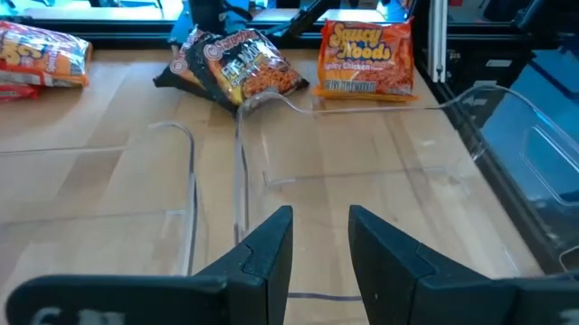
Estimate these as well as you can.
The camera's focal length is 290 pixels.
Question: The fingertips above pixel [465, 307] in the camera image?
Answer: Yes

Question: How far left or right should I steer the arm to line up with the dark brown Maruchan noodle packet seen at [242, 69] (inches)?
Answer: Left 2.9 inches

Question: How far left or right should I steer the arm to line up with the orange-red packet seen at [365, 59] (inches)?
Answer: Right 3.4 inches

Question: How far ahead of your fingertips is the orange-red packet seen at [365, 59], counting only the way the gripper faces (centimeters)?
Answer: 32.0 centimeters

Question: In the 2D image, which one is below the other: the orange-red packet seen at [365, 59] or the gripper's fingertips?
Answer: The gripper's fingertips

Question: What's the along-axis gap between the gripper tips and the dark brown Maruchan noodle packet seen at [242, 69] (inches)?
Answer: 11.6 inches

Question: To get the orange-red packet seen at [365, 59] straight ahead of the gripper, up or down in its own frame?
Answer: Up

